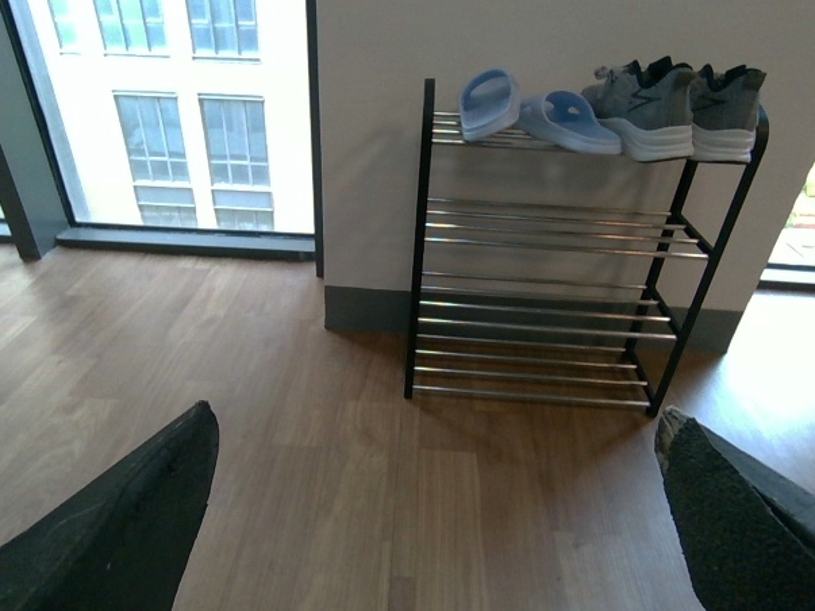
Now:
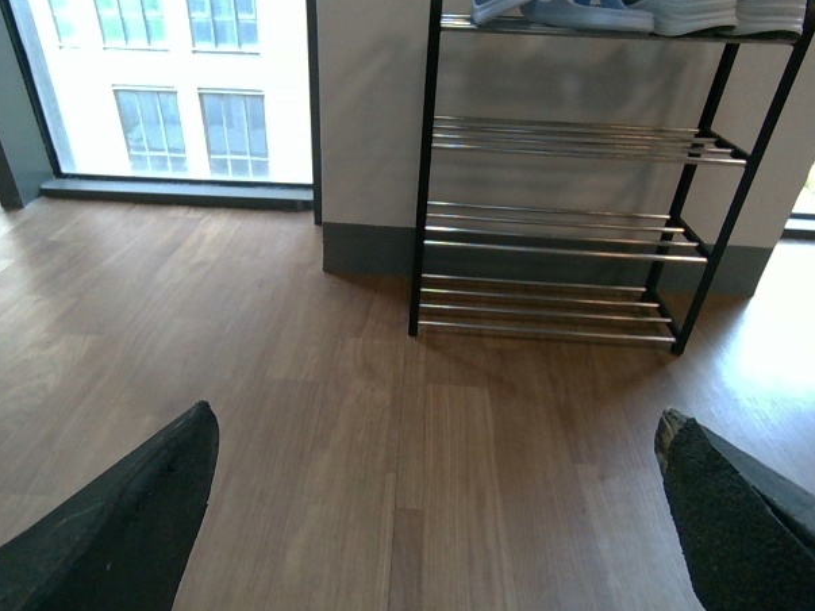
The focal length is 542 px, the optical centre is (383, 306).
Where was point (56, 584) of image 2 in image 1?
on the gripper
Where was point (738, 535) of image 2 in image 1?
on the gripper
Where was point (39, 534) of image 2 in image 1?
on the gripper
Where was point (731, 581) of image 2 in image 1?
on the gripper
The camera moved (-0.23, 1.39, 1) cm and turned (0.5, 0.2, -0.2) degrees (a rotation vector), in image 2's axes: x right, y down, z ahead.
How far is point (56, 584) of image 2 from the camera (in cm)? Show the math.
Match in image 1: it moves with the camera, so can't triangulate
Depth by eye ≈ 5.9 cm
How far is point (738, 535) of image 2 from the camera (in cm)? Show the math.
Match in image 1: it moves with the camera, so can't triangulate
Depth by eye ≈ 7.7 cm
